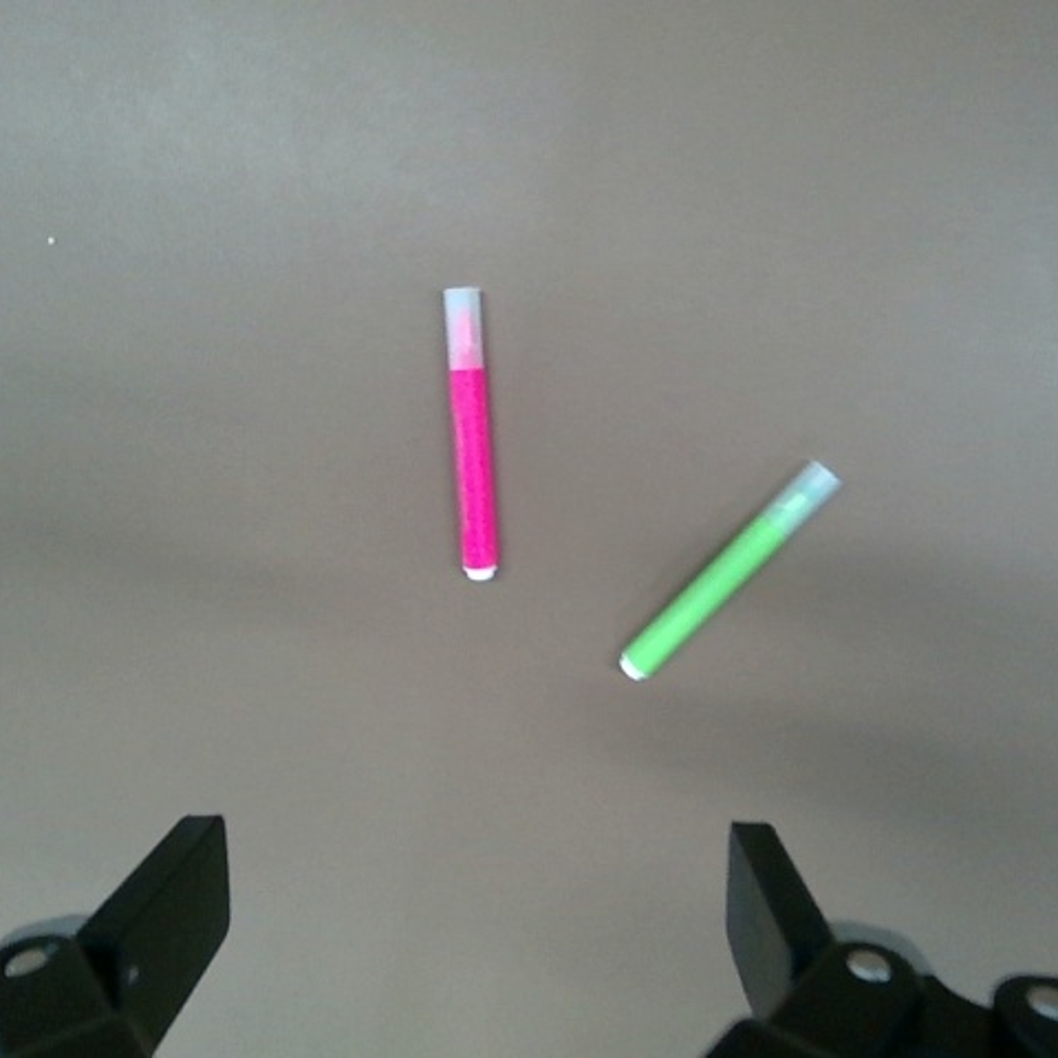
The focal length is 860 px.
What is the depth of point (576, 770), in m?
0.432
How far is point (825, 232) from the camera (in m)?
0.364
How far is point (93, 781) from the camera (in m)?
0.456
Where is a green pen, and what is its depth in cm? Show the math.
Location: (726, 569)
Endpoints: (625, 673), (829, 469)
Size in pixels = sqrt((829 - 625)**2 + (673 - 469)**2) = 288 px
Real size ~ 13.3 cm
Distance = focal length * real size / size in pixels = 860 * 13.3 / 288 = 39.7 cm
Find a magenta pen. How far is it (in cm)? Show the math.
Location: (472, 450)
Endpoints: (460, 290), (482, 580)
Size in pixels = sqrt((482 - 460)**2 + (580 - 290)**2) = 291 px
Real size ~ 13.1 cm
Distance = focal length * real size / size in pixels = 860 * 13.1 / 291 = 38.7 cm
